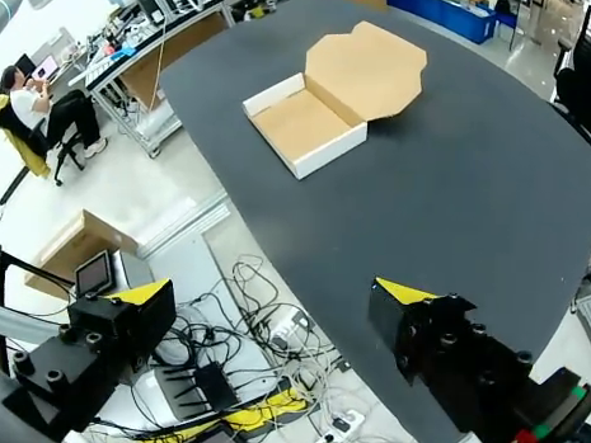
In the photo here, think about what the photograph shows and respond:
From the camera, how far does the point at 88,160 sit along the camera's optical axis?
187.1cm

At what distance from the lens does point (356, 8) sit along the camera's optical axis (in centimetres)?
65.6

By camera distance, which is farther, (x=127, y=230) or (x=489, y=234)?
(x=127, y=230)

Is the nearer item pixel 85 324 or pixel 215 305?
pixel 85 324

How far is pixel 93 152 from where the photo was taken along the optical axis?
1.864m

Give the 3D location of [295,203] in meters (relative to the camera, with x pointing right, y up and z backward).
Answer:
(0.000, 0.027, -0.407)

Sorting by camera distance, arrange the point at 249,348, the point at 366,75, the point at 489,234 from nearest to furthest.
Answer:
the point at 489,234, the point at 366,75, the point at 249,348

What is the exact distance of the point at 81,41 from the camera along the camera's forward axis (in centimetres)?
179.2

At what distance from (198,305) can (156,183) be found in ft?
2.918

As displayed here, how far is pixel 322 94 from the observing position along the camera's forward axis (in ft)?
1.550

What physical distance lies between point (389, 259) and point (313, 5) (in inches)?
34.95

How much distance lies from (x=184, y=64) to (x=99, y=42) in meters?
1.656

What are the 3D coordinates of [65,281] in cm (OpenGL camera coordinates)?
(-114.8, -34.9, -96.2)

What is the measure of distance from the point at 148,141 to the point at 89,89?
0.566 m

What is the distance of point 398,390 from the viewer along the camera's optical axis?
0.270 meters

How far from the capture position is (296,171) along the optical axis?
0.405 meters

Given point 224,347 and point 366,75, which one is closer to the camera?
point 366,75

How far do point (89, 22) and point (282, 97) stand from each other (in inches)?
127.58

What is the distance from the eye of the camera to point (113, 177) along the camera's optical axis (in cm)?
167.0

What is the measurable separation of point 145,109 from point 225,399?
69.87 inches

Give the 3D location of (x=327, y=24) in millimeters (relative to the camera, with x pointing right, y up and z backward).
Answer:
(106, 573, -629)

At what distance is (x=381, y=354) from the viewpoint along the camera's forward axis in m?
0.296

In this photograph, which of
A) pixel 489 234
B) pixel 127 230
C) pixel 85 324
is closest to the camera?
pixel 85 324
